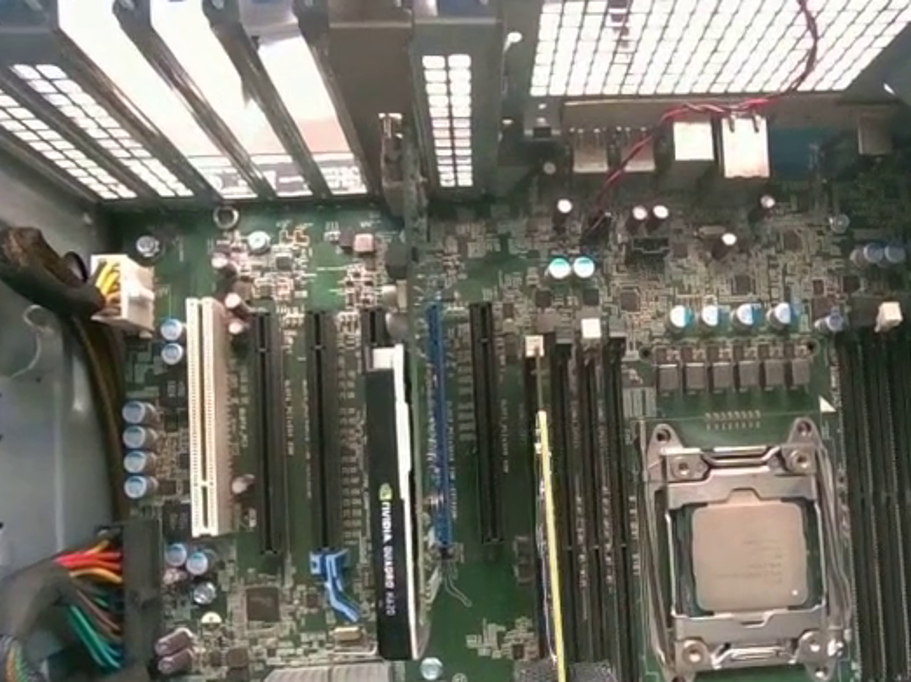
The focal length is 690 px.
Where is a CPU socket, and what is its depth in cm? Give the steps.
Location: (749, 588)
Opposite edges: (735, 446), (753, 665)
Size in the image = √((753 − 735)² + (665 − 446)²) = 220 px
Real size ≈ 8.3 cm
Depth = focal length × real size ÷ size in the image = 690 × 8.3 ÷ 220 = 26.0 cm
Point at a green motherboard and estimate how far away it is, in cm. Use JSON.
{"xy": [337, 260], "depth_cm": 26.6}
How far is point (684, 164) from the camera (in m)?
0.25
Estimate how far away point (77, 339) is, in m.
0.24
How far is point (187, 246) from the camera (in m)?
0.26
